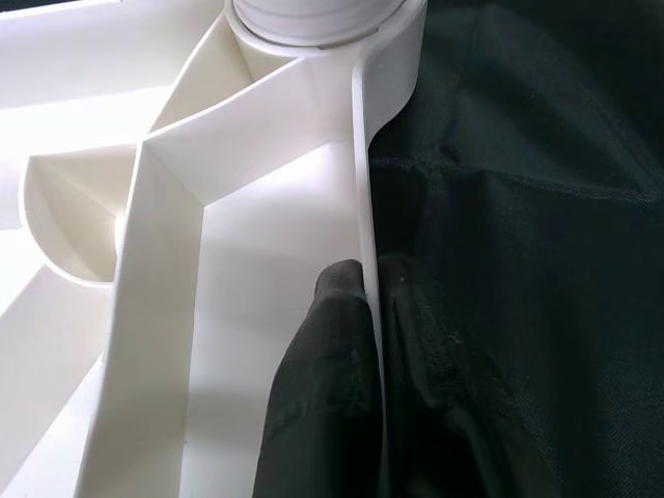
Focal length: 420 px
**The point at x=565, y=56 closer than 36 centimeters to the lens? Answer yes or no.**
yes

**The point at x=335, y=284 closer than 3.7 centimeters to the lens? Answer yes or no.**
no

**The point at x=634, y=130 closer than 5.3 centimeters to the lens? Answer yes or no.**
no

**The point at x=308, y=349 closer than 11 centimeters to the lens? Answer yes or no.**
yes

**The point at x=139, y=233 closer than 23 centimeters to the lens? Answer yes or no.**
yes

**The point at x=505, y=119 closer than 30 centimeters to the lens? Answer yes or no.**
yes

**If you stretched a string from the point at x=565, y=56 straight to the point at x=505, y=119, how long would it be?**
3.5 centimeters

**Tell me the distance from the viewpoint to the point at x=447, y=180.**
13.1 centimeters

